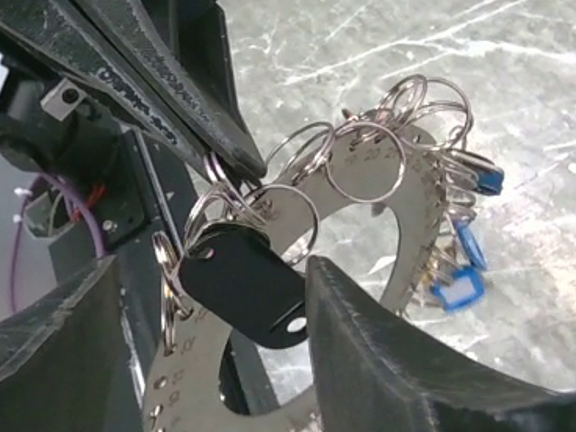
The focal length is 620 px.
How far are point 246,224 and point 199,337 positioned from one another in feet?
0.13

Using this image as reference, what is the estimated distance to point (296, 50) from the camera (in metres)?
0.56

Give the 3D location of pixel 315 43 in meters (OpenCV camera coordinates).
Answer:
(0.024, -0.156, 0.555)

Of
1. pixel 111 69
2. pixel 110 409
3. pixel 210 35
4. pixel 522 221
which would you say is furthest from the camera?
pixel 110 409

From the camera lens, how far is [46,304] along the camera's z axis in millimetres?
108

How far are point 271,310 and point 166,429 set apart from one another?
61 millimetres

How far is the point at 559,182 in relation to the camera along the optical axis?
0.42 m

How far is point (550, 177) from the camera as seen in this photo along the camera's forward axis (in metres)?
0.43

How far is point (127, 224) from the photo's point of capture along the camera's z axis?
559 millimetres

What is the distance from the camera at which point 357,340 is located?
9.4 centimetres

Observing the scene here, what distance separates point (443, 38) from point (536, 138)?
0.383 ft

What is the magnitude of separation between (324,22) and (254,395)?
1.080 ft

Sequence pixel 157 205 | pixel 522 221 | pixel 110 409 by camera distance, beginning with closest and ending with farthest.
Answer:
1. pixel 522 221
2. pixel 110 409
3. pixel 157 205

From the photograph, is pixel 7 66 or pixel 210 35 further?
pixel 7 66

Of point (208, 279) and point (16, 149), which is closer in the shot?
point (208, 279)

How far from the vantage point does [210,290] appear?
154 mm

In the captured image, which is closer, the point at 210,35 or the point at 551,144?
the point at 210,35

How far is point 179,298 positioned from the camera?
6.35 inches

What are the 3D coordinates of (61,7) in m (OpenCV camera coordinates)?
(-0.057, -0.052, 0.147)

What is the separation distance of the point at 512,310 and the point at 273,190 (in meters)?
0.29

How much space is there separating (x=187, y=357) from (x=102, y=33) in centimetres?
9.2

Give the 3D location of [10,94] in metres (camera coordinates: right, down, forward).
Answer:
(-0.225, -0.098, 0.477)

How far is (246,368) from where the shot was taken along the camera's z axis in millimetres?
470
